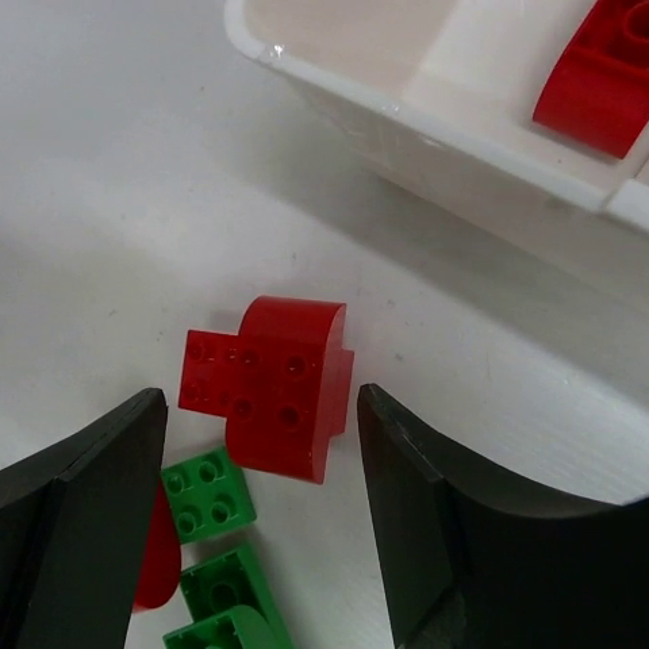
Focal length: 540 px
Q1. How wide does the hand have to open to take the green brick at <206, 487>? Measure in mm. Leave out the unit.
A1. 32

Q2. Give the depth of the green brick at <206, 487> relative to the camera. Measure in mm. Leave out the unit.
A2. 213

Q3. How far is the studded green block at <239, 628> from where the picture was taken? Measure in mm. Leave out the unit.
A3. 178

